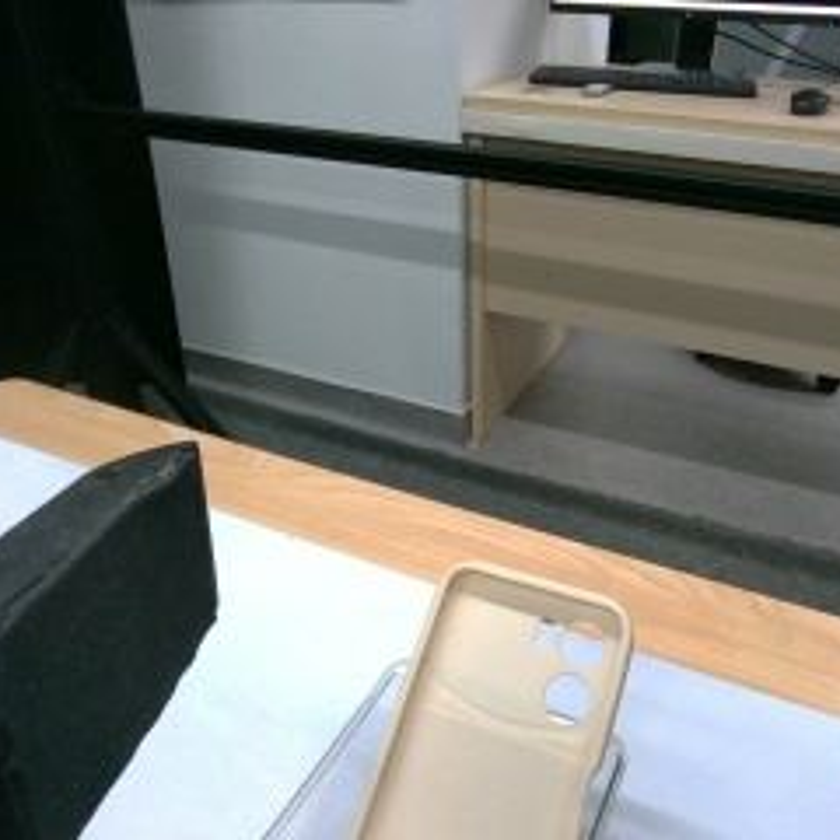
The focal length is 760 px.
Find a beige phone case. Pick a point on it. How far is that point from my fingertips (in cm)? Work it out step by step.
Where the fingertips would meet: pixel (562, 463), depth ≈ 11.2 cm
Beige phone case: pixel (502, 726), depth ≈ 28.8 cm
Ahead = object depth − fingertip depth = 28.8 − 11.2 = 17.6 cm
Right of the fingertips ≈ -0.9 cm
Down from the fingertips ≈ 11.0 cm
Straight-line distance = √(ahead² + right² + down²) = √(17.6² + (-0.9)² + 11.0²) = 20.8 cm
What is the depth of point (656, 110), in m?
1.289
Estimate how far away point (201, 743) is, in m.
0.357
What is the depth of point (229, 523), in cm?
49.7
